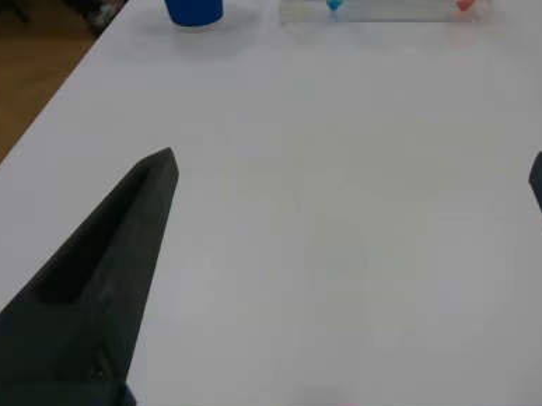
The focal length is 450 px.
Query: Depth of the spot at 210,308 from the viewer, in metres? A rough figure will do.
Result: 0.26 m
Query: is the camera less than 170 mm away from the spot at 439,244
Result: no
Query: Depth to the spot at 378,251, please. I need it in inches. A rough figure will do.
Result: 11 in
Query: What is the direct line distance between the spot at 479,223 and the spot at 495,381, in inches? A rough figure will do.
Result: 4 in
